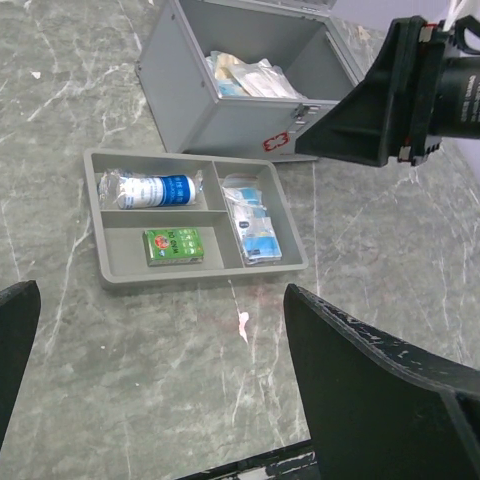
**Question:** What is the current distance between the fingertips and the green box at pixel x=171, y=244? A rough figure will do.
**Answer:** About 0.28 meters

